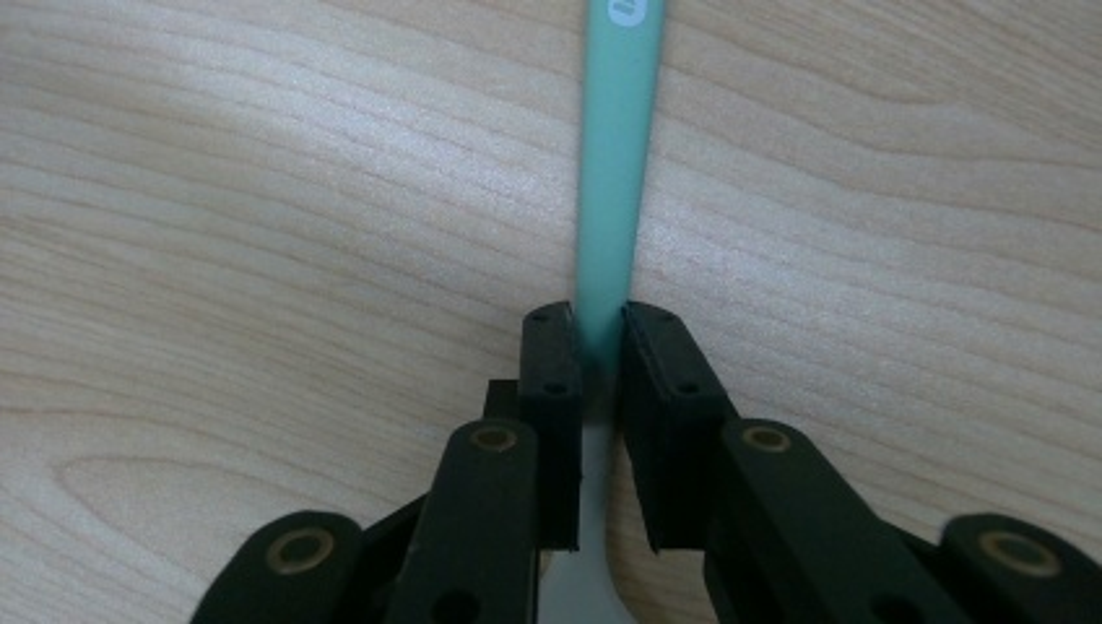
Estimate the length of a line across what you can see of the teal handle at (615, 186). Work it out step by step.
True span ~ 1.1 cm
Endpoints: (579, 184), (639, 188)
Span in pixels = sqrt((639 - 579)**2 + (188 - 184)**2) = 60 px
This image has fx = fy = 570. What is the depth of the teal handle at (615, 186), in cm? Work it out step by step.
Distance from the camera = focal length * true span / span in pixels = 570 * 1.1 / 60 = 10.4 cm
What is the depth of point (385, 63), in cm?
11.2
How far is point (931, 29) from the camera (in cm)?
11.0
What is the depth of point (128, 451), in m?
0.114
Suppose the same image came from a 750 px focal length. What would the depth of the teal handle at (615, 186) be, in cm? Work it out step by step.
Distance from the camera = focal length * true span / span in pixels = 750 * 1.1 / 60 = 13.8 cm
